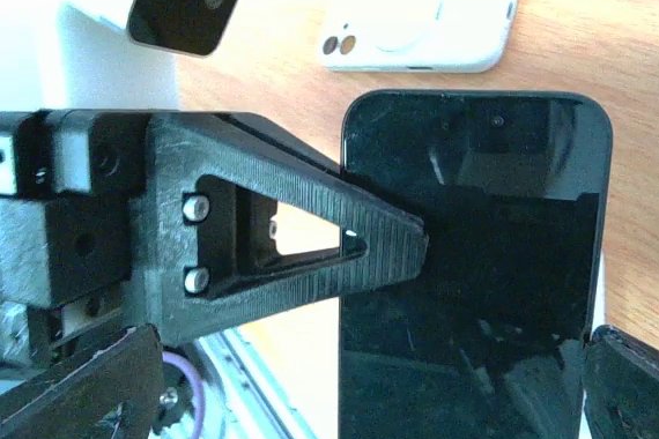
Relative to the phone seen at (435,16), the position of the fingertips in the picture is lower.
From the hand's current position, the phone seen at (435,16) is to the right.
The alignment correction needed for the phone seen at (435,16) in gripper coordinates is 41 mm right and 45 mm up.
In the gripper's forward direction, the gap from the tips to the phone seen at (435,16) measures 239 mm.
